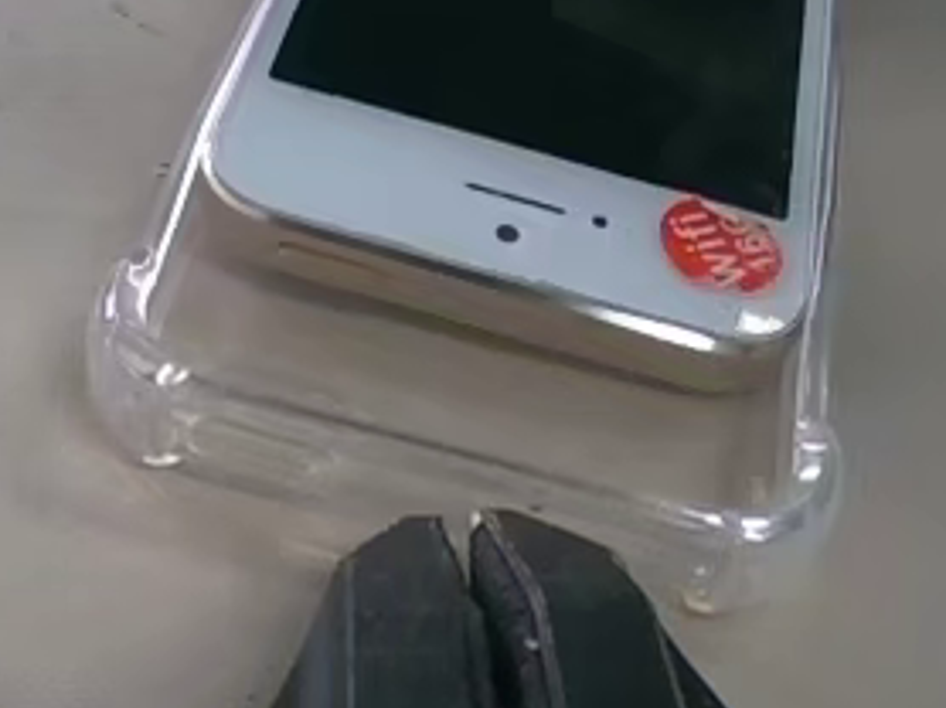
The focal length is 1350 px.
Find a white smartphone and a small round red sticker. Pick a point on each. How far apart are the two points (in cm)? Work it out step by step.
White smartphone: at (525, 107), depth ≈ 12.7 cm
Small round red sticker: at (729, 253), depth ≈ 12.0 cm
Difference across the image ≈ 2.3 cm
Depth difference = 12.7 - 12.0 = 0.7 cm
Straight-line distance = sqrt(difference across the image^2 + depth difference^2) = sqrt(2.3^2 + 0.7^2) = 2.4 cm
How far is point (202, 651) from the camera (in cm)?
10.1
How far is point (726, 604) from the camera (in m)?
0.110
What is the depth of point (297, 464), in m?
0.115
